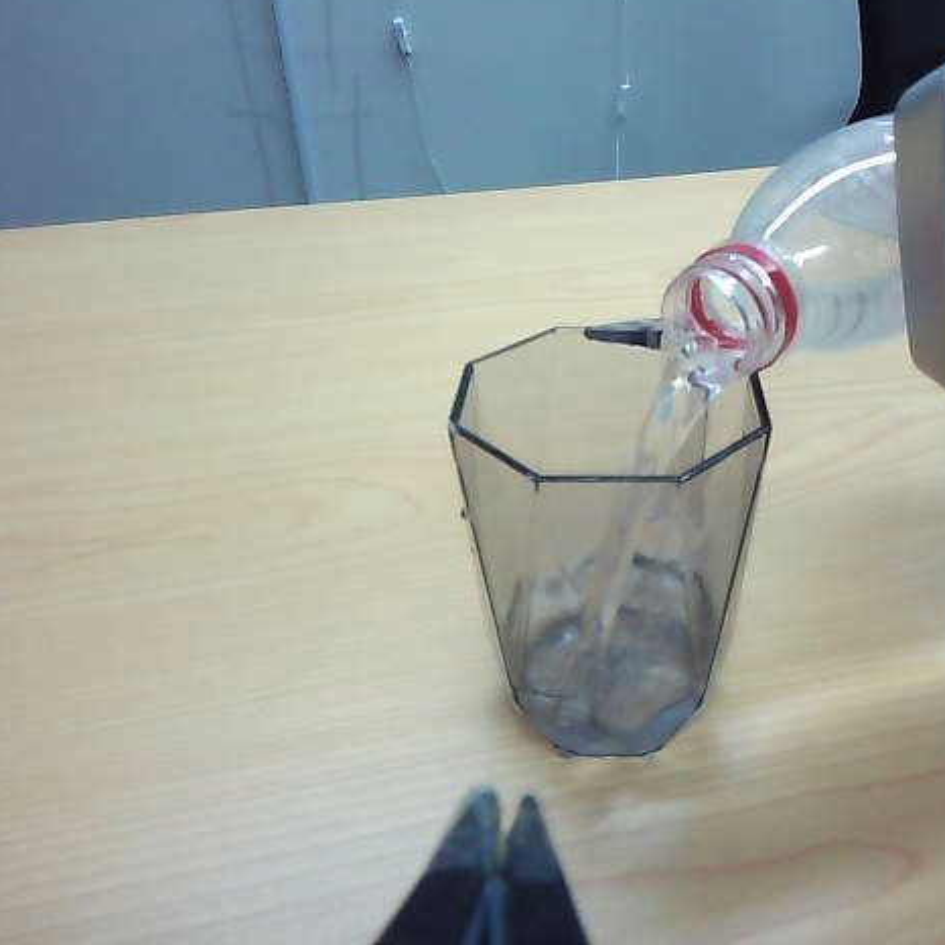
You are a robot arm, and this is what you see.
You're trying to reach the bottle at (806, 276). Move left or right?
right
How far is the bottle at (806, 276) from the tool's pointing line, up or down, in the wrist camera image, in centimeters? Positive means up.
0.8
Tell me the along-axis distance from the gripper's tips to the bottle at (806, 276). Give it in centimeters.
15.8
